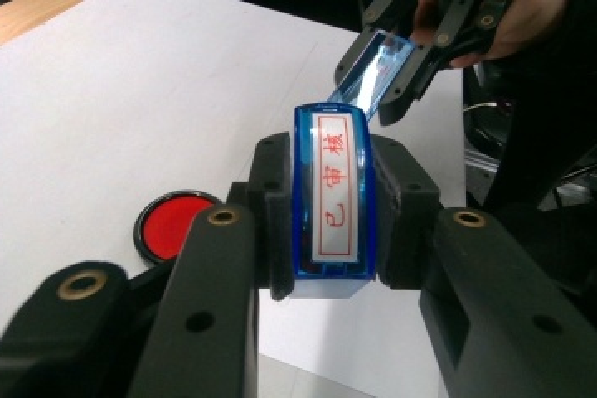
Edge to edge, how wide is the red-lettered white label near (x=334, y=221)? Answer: about 0.5 inches
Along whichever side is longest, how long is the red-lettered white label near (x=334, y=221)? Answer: about 1.7 inches
